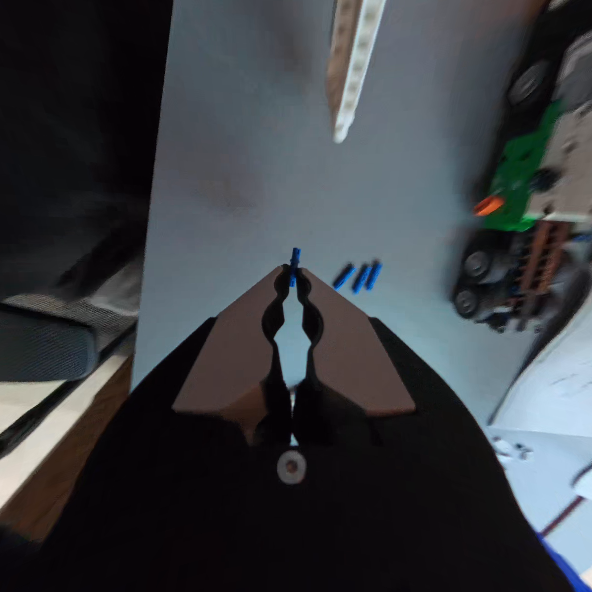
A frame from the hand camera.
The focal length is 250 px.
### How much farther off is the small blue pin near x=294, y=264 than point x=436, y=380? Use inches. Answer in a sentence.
My estimate is 2.8 in.

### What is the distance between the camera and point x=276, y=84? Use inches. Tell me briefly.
Maybe 6.1 in.

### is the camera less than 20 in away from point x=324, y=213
Yes.

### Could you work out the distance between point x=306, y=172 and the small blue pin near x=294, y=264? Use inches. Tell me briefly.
Best guess: 2.9 in.

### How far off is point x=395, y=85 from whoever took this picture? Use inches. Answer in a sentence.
The depth is 6.3 in.

